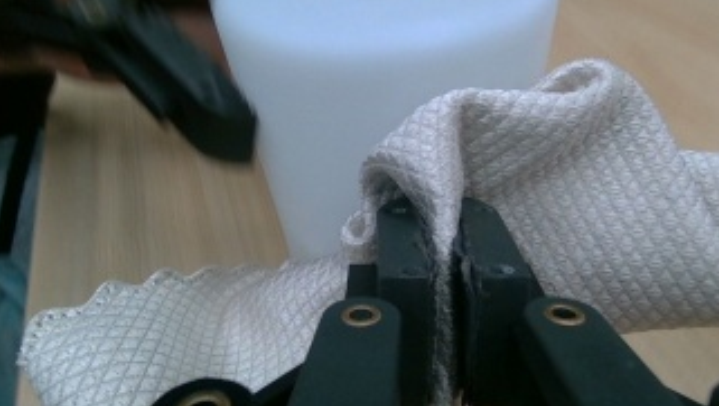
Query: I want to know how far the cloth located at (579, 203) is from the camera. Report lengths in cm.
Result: around 9.9 cm
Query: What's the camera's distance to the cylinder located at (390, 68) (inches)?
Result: around 4.2 in
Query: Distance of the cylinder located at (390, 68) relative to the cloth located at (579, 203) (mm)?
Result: around 49 mm
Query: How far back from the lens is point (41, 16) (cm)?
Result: around 12.0 cm
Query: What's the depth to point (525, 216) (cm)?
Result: around 10.6 cm
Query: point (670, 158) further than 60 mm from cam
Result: yes
